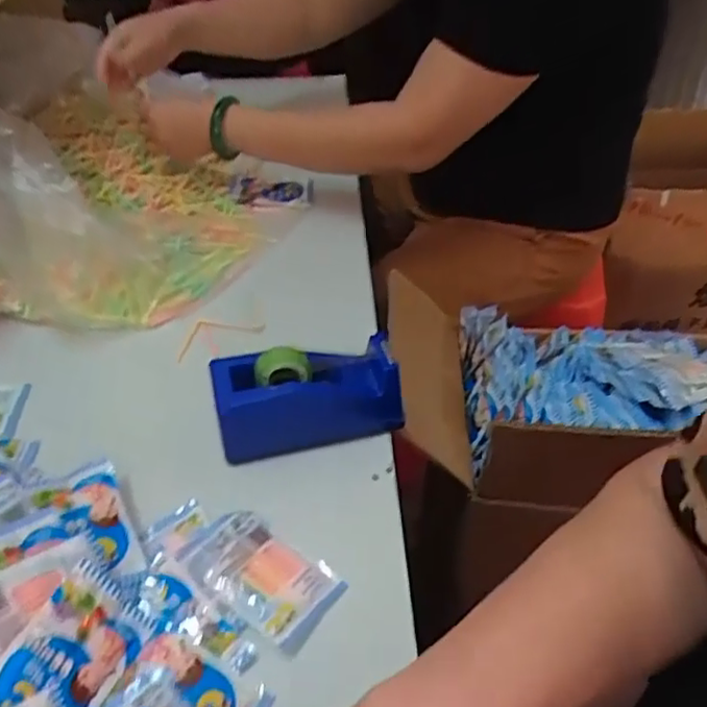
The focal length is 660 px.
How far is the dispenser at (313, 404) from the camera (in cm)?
52.9
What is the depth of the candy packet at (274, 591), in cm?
44.7
